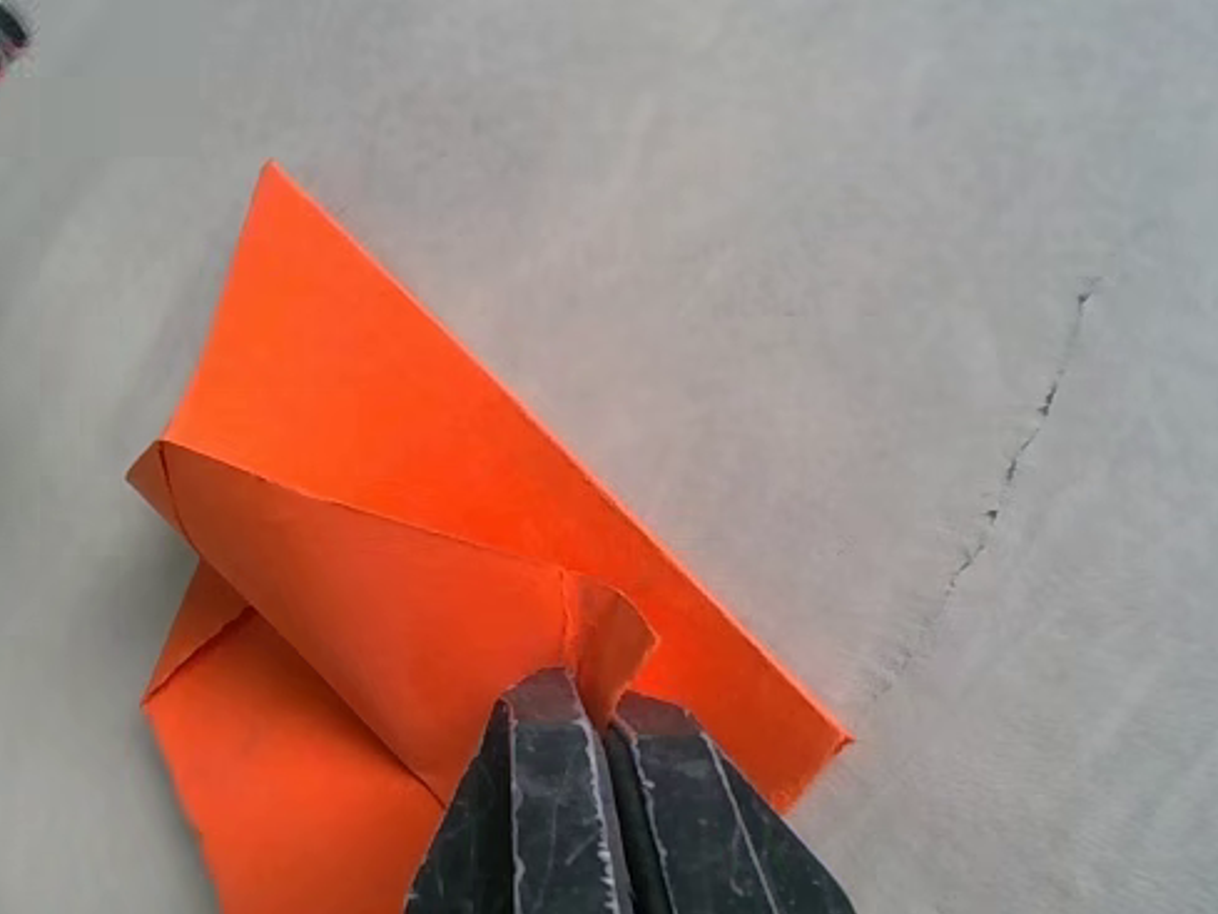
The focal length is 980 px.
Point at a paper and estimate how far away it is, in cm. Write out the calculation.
Position in the image: (409, 551)
Endpoints: (193, 821), (563, 451)
Size in the image = √((563 - 193)² + (821 - 451)²) = 523 px
True size ≈ 6.8 cm
Depth = focal length · true size / size in the image = 980 · 6.8 / 523 = 12.7 cm
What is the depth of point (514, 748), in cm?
8.0
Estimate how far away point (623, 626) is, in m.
0.107
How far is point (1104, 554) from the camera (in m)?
0.081
